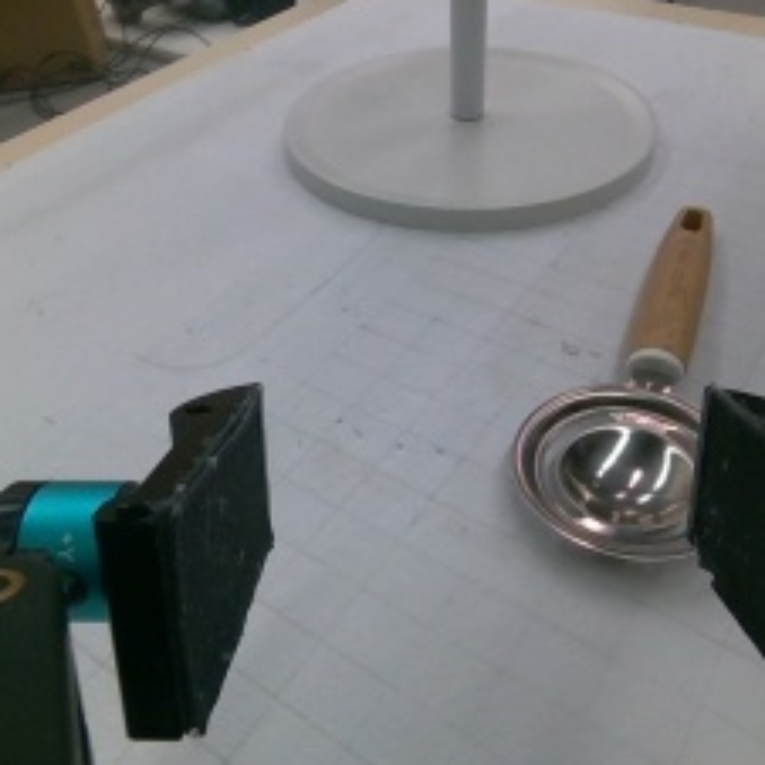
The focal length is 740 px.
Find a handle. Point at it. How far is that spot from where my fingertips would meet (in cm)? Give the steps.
Where the fingertips would meet: at (472, 450), depth ≈ 11.4 cm
Handle: at (675, 282), depth ≈ 28.9 cm
Forward = object depth − fingertip depth = 28.9 − 11.4 = 17.5 cm
Right of the fingertips ≈ 9.5 cm
Down from the fingertips ≈ -5.4 cm
Distance = √(forward² + right² + down²) = √(17.5² + 9.5² + (-5.4)²) = 20.6 cm
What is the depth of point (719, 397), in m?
0.107
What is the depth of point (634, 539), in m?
0.213
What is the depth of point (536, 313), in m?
0.308
